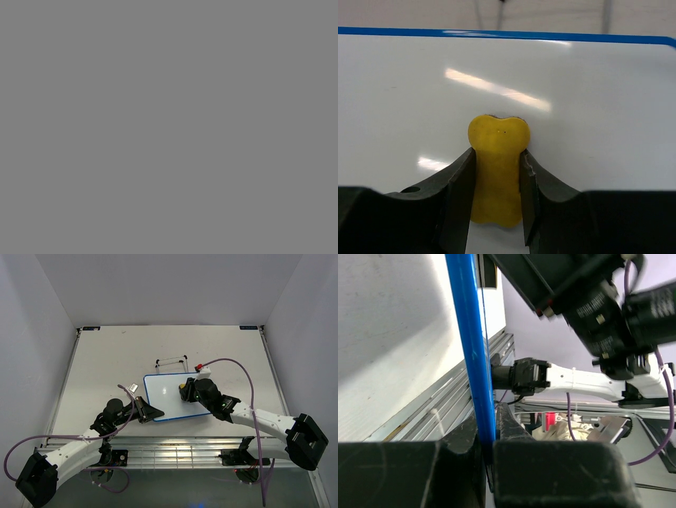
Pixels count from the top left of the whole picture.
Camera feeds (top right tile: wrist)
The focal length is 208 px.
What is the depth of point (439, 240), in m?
0.07
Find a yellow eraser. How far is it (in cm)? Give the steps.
Pixel: (498, 132)
Edges: (491, 222), (500, 118)
Size in the image = sqrt((500 - 491)**2 + (222 - 118)**2) = 104 px
Physical size ~ 6.8 cm
Distance = focal length * physical size / size in the image = 208 * 6.8 / 104 = 13.6 cm
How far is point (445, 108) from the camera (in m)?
0.17
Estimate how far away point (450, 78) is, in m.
0.17
